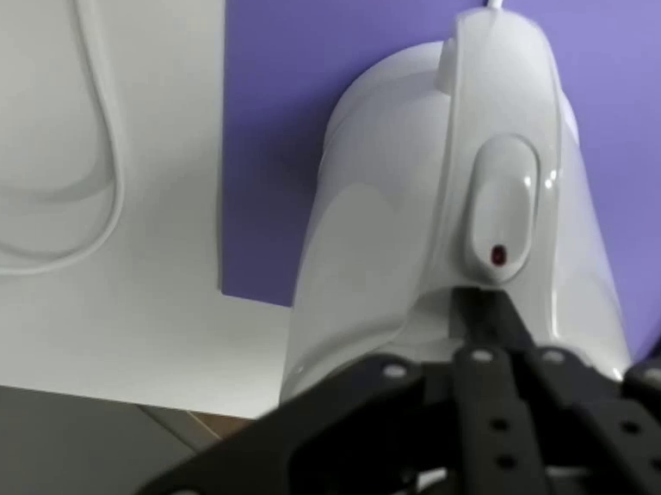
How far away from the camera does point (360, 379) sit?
11.6 centimetres

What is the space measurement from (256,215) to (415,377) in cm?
28.4

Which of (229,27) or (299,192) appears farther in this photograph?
(299,192)

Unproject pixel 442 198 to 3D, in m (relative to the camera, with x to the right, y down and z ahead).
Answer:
(0.030, -0.013, 0.166)

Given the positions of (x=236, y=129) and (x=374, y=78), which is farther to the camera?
(x=236, y=129)

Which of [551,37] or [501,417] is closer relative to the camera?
[501,417]

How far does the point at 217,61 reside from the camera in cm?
32.9

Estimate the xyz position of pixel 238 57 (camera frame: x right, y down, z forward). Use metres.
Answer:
(-0.046, -0.096, 0.326)

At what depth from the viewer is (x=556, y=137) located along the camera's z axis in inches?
6.42

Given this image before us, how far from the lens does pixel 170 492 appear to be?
0.291 feet

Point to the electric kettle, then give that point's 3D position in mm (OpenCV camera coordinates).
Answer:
(366, 232), at (13, -5, 219)

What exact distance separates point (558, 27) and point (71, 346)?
41.6 cm

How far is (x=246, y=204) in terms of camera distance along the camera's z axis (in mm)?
388

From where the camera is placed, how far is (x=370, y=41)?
309mm

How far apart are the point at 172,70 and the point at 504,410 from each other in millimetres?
286

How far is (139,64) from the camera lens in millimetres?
337

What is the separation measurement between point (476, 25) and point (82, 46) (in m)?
0.224

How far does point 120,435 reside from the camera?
1.606 m
